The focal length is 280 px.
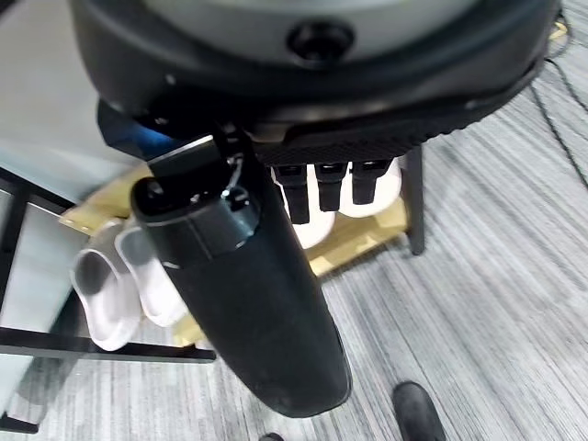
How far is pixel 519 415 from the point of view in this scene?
1.396ft

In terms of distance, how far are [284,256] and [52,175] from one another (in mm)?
540

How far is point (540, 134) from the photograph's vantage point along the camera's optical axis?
1.820 feet

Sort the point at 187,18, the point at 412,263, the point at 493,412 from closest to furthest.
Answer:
1. the point at 187,18
2. the point at 493,412
3. the point at 412,263

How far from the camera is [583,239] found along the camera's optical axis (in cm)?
47.6

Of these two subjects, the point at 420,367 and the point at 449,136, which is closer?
the point at 420,367

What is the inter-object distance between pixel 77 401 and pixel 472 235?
3.469ft

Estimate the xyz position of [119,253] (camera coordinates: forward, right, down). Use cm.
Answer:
(41.6, -25.8, 3.5)

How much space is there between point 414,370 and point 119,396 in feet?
2.32

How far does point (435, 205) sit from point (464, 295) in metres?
0.19

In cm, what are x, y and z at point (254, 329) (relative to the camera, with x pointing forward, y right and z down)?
(6.6, -0.9, 2.4)

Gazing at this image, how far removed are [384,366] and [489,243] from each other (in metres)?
0.31

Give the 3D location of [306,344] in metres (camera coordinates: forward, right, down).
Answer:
(0.073, 0.004, 0.030)

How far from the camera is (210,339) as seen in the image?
71 millimetres

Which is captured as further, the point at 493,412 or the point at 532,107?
the point at 532,107

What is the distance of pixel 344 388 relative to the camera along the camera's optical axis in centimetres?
9.1

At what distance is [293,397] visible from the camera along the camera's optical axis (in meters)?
0.08

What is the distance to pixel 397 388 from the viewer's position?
1.639 feet

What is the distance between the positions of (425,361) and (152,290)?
0.48 metres

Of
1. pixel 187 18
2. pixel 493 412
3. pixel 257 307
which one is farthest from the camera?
pixel 493 412

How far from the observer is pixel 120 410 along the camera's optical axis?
687mm

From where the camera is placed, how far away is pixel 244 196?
2.21 inches

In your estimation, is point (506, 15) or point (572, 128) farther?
point (572, 128)
